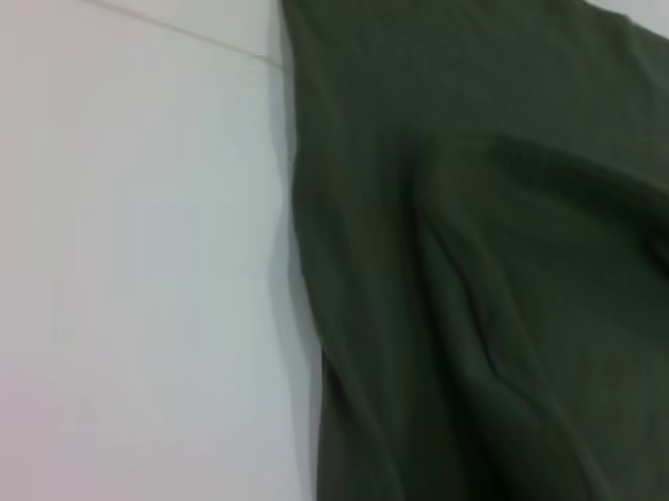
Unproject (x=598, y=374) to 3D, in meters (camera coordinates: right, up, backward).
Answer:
(0.105, -0.050, -0.281)

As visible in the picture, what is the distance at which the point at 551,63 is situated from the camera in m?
0.40

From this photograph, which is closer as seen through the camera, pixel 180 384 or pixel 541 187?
pixel 180 384

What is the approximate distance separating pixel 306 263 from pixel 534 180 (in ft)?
0.43

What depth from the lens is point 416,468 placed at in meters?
0.22

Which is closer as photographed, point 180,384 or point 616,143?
point 180,384

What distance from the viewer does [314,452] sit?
8.36 inches

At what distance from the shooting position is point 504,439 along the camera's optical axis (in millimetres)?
235

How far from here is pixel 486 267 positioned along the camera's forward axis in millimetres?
272

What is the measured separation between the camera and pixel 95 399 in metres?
0.19

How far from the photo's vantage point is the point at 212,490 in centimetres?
19.2

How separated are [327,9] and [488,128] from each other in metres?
0.09

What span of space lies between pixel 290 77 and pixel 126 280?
124 mm

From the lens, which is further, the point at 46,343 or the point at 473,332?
the point at 473,332

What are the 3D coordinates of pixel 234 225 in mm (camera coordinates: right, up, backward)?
(-34, 9, -242)

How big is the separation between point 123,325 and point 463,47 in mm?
238

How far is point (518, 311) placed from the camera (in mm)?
276

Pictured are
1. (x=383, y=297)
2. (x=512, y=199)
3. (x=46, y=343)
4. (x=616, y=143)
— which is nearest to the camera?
(x=46, y=343)

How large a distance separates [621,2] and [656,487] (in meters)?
0.35

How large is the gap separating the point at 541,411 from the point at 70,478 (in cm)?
15.2

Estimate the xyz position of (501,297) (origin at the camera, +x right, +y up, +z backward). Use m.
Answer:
(0.063, -0.018, -0.266)

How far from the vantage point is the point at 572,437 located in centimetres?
24.3

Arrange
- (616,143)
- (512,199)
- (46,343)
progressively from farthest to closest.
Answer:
(616,143)
(512,199)
(46,343)
